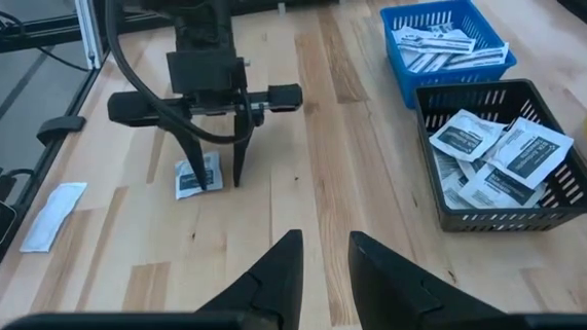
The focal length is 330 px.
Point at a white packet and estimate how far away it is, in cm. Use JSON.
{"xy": [533, 148], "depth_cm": 28.0}
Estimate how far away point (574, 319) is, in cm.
3.6
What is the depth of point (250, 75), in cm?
47.2
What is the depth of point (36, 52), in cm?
62.0
